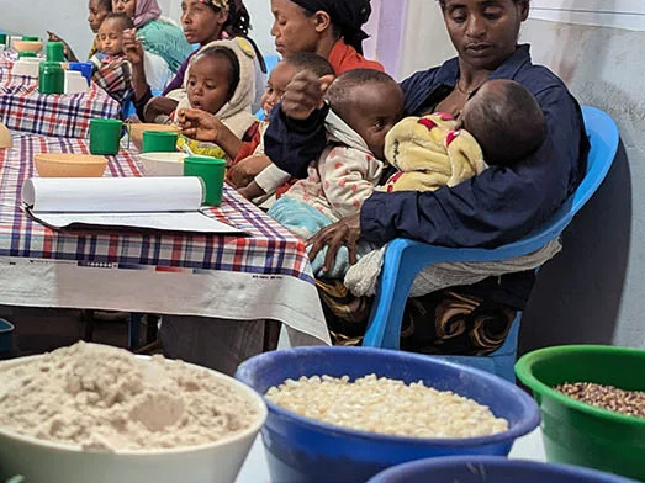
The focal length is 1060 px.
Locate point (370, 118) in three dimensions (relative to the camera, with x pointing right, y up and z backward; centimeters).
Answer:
(13, 34, -298)

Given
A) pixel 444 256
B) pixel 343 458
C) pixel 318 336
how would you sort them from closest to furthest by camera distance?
pixel 343 458 → pixel 318 336 → pixel 444 256

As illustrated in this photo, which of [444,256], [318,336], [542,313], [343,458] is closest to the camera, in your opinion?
[343,458]

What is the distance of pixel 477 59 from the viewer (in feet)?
9.44

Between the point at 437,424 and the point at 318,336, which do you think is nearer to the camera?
the point at 437,424

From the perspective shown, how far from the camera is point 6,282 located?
1.83 metres

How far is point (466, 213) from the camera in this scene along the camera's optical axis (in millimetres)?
2458

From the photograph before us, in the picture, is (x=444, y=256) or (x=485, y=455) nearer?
(x=485, y=455)

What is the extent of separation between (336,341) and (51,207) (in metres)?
0.90

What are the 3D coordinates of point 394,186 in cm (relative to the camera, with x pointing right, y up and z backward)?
(17, 14, -266)

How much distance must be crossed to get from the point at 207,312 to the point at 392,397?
3.14ft

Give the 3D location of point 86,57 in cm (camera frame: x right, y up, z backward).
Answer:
(-194, 152, -851)

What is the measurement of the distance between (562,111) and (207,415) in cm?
198

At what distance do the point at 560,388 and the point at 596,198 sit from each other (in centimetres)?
198

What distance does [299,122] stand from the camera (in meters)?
3.02

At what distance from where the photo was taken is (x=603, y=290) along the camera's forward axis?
2985 mm

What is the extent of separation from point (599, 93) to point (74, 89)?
7.12 feet

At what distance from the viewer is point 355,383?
1063 millimetres

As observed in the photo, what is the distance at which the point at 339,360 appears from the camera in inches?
43.2

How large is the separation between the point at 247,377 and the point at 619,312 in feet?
6.80

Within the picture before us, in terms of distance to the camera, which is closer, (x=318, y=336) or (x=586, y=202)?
(x=318, y=336)

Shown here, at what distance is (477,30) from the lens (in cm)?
281

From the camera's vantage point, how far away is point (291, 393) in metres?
1.00
